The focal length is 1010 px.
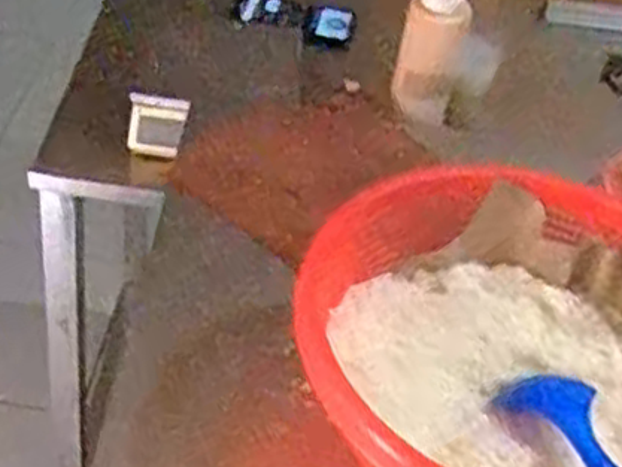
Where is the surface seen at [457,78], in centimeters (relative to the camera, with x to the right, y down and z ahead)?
(15.8, -16.8, 110.2)

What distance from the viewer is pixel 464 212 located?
79.2 centimetres

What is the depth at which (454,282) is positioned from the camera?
0.79 m

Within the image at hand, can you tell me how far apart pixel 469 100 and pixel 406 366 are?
49.1 cm

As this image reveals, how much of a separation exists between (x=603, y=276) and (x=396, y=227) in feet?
0.52

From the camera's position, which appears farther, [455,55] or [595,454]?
[455,55]

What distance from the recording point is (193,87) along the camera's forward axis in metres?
1.38

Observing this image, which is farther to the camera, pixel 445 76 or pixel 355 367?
pixel 445 76

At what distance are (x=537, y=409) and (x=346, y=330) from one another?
138 mm

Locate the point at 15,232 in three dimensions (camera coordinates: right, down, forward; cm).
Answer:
(-48.3, -0.2, 161.5)

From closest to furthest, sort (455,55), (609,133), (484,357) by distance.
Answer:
1. (484,357)
2. (455,55)
3. (609,133)

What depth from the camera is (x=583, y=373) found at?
2.445 ft

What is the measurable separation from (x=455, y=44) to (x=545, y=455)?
52.1 centimetres

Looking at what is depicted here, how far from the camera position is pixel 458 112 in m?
1.14

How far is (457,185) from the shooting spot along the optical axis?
781 mm

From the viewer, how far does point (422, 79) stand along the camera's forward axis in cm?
108.8

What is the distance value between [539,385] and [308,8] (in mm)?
747

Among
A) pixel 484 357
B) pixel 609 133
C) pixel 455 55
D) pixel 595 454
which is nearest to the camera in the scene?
pixel 595 454

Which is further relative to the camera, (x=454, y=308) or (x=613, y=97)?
(x=613, y=97)

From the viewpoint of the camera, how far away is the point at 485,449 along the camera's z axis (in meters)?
0.68

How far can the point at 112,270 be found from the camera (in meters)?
1.13

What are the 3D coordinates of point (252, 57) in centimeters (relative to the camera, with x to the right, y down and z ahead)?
(-7.8, -23.8, 135.2)

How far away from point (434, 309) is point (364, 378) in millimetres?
100
